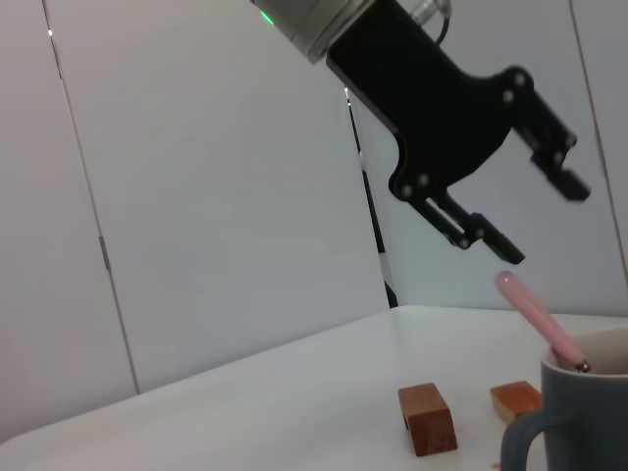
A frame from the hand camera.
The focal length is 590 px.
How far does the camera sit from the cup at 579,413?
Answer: 26.0 centimetres.
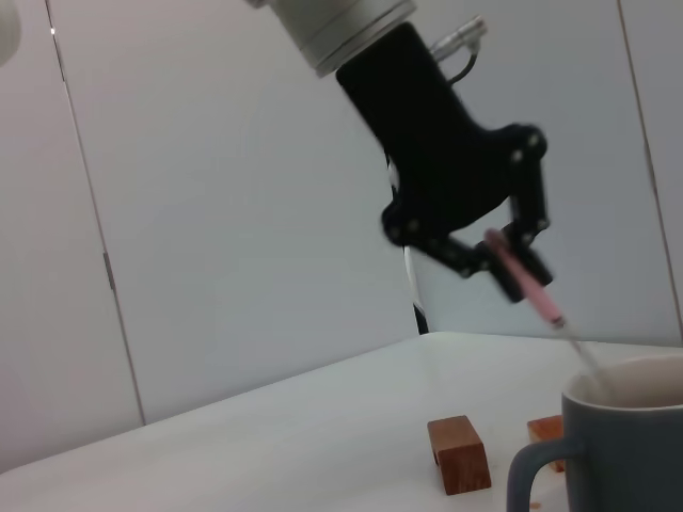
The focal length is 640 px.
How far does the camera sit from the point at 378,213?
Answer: 95.7 centimetres.
